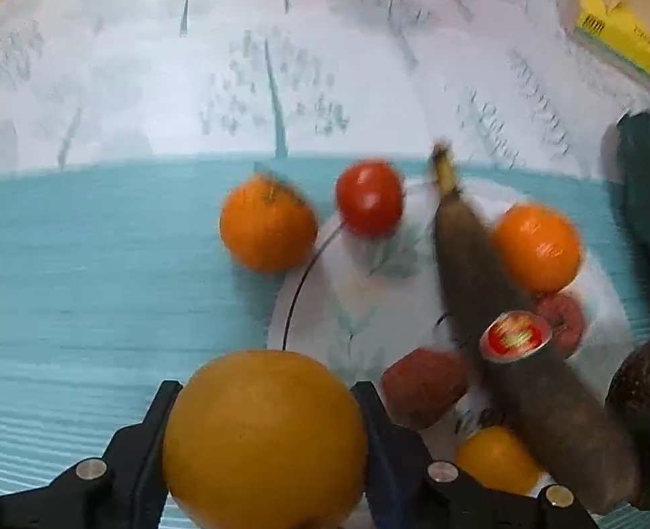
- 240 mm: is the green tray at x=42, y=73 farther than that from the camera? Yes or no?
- No green tray in view, so I can't say.
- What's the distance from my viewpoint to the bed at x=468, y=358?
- I'd need a view that shows the bed, and this one doesn't.
